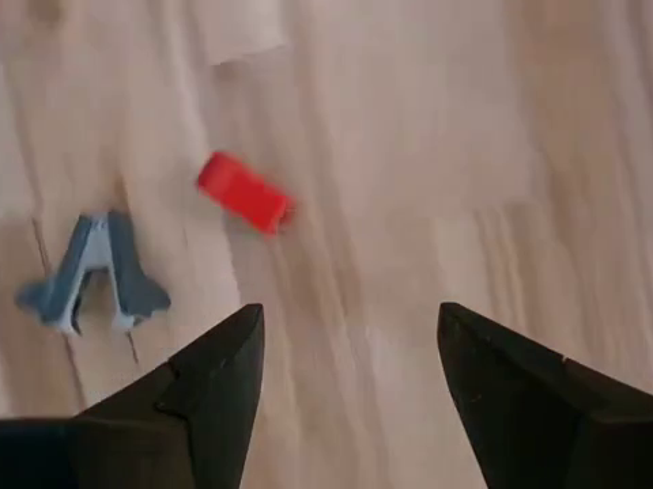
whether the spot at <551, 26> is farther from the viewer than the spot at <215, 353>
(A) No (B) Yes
B
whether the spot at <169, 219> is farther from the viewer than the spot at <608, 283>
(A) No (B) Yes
B
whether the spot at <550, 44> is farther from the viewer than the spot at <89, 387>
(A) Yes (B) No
B
